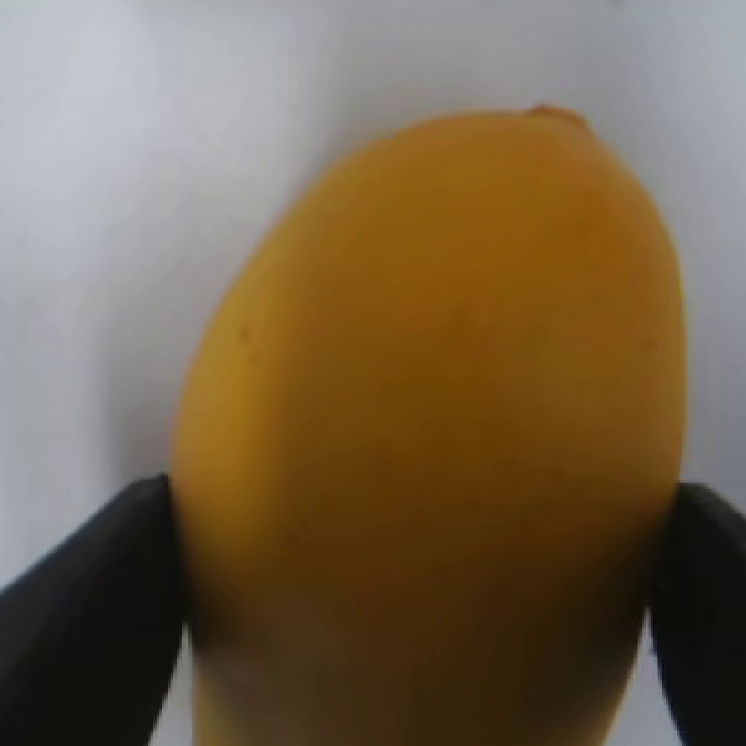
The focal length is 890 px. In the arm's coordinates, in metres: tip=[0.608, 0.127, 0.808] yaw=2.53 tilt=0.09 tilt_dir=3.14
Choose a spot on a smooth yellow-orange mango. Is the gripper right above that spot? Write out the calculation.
Smooth yellow-orange mango: at (425, 444)
Going straight down, the gripper lands at: (416, 576)
Error right in the image ~ -0.001 m
Error up in the image ~ 0.025 m
Image right, in the arm's axes = (cos(yaw), sin(yaw)) = (cos(2.53), sin(2.53)) = (-0.819, 0.574)
Image up, in the arm's axes = (-sin(yaw), cos(yaw)) = (-0.574, -0.819)
Move = error right * image right + error up * image up = -0.001 * (-0.819, 0.574) + 0.025 * (-0.574, -0.819) = (-0.014, -0.021) m
New position = tip + move = (0.608, 0.127) + (-0.014, -0.021) = (0.594, 0.106) m
Length of the move = sqrt((-0.014)**2 + (-0.021)**2) = 0.025 m
Lined up (within 0.02 m)? 0.025 >= 0.02, so no
